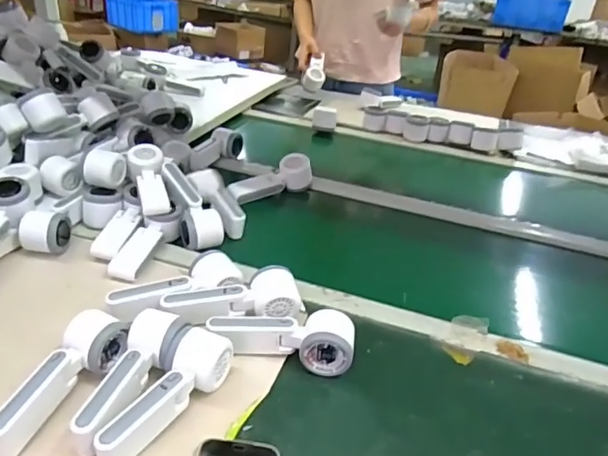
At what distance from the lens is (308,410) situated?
52.2 centimetres

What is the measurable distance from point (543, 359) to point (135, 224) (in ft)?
1.933

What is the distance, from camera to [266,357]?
583mm

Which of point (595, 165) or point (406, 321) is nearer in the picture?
point (406, 321)

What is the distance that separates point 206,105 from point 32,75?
17.37 inches

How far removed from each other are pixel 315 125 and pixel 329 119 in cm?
4.1

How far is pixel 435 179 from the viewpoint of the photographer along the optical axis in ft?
4.600

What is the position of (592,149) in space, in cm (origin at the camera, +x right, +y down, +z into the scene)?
(72.1, -19.7, 129.6)

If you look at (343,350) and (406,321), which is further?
(406,321)

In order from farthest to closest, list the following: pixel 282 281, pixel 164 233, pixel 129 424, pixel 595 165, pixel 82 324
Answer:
pixel 595 165 → pixel 164 233 → pixel 282 281 → pixel 82 324 → pixel 129 424

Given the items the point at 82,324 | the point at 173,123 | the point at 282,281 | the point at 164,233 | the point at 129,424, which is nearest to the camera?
the point at 129,424

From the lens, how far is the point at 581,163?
1248mm

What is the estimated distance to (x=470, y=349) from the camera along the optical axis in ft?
2.070

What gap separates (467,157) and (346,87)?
580 millimetres

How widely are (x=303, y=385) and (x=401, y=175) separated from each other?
1.020m

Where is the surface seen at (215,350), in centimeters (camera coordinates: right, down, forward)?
(-9.4, 13.0, 53.1)

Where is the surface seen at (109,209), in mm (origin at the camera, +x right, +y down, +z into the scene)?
(-312, -30, 798)

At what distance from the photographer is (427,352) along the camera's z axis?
62.7 centimetres

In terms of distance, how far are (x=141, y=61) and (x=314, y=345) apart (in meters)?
1.299

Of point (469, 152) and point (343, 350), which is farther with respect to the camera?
point (469, 152)

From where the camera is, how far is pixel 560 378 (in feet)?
1.975

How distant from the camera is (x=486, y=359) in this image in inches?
24.31

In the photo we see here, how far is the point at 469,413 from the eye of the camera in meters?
0.550
